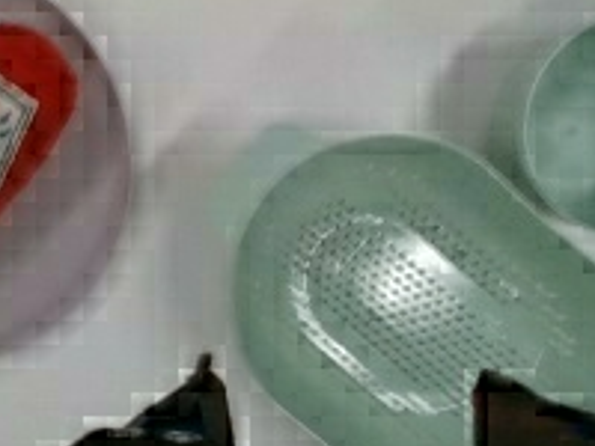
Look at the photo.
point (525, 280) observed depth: 22.0 inches
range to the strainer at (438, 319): 22.1 inches
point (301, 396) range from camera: 21.7 inches
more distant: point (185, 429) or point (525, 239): point (525, 239)
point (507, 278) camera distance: 22.0 inches
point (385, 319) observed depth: 22.0 inches
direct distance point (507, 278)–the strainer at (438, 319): 1.8 inches
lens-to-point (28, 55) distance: 21.1 inches
